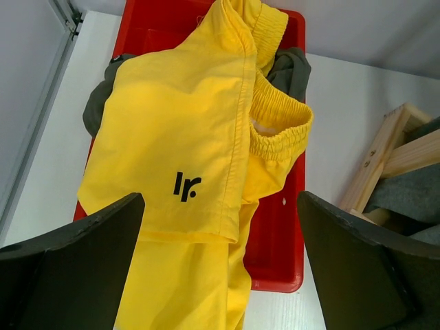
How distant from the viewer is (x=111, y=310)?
108 millimetres

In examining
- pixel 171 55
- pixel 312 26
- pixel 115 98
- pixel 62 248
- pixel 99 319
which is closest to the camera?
pixel 62 248

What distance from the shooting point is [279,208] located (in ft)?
1.341

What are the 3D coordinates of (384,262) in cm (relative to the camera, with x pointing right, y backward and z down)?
(4.3, -7.0, 2.5)

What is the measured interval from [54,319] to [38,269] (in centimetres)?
1.9

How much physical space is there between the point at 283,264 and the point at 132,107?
28.0 cm

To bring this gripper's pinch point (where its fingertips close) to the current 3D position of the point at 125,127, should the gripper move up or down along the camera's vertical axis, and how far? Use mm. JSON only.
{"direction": "up", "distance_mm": 63}

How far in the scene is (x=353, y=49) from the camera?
0.505 metres

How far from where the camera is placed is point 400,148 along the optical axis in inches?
15.77

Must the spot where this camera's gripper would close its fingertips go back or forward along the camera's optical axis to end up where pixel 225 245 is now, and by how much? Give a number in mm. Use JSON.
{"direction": "forward", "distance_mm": 125}

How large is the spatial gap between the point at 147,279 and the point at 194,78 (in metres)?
0.243

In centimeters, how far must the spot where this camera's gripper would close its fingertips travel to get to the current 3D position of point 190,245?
14.7

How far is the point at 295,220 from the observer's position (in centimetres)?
35.7

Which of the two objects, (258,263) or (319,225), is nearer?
(319,225)

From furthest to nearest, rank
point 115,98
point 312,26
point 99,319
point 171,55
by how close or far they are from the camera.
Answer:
point 312,26 > point 171,55 > point 115,98 > point 99,319

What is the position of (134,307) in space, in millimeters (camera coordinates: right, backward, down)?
(-88, -269, 142)

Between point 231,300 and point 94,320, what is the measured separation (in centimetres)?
23.1

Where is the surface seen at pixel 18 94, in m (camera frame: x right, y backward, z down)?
(-0.331, -0.432, -0.119)

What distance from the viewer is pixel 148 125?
305mm

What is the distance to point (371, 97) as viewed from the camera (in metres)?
0.508

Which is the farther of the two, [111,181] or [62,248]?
[111,181]

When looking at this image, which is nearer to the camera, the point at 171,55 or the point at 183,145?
the point at 183,145

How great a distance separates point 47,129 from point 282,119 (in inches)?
14.70

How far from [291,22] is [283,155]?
0.263 m

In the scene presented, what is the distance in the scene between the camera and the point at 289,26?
45.1 cm

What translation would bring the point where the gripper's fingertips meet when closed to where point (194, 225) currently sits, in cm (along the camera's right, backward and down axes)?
(-2.4, -11.3, 3.9)

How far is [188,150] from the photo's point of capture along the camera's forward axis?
0.977ft
